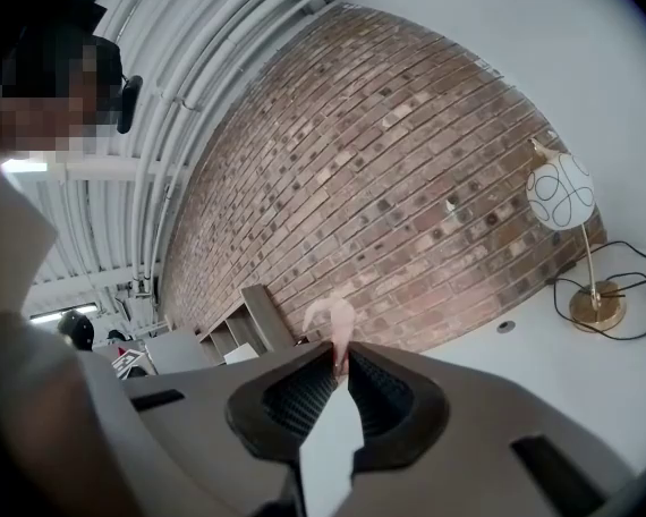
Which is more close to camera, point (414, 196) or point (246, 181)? point (414, 196)
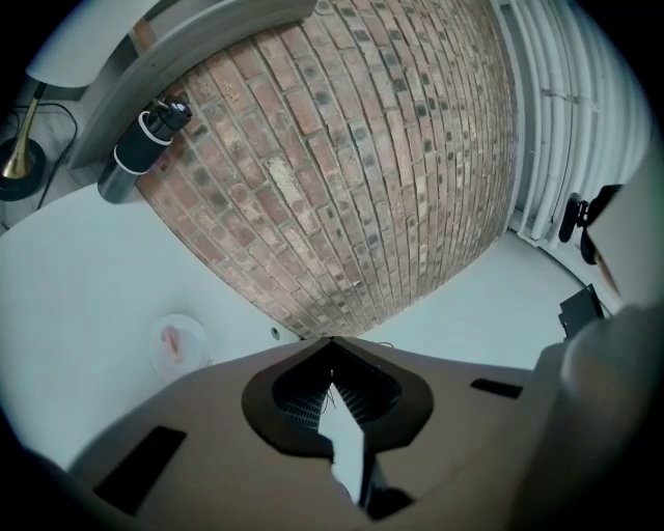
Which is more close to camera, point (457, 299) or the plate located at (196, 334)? plate located at (196, 334)
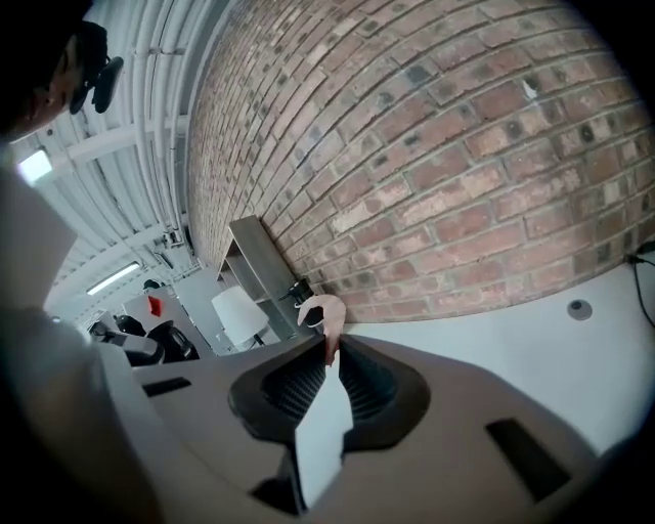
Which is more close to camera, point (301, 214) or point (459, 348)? point (459, 348)
